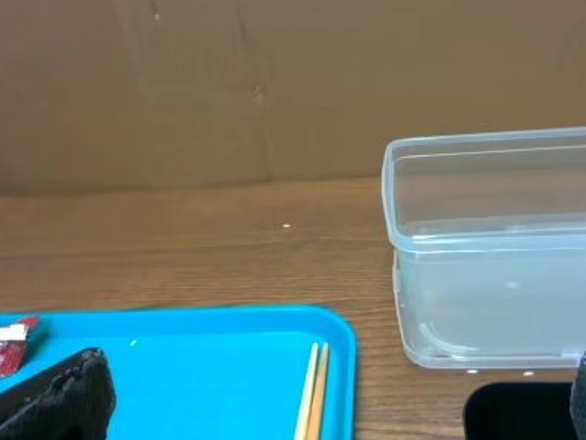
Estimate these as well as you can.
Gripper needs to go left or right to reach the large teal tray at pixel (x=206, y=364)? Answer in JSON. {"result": "left"}
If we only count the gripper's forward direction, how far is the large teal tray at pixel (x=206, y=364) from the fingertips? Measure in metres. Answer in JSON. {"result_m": 0.202}
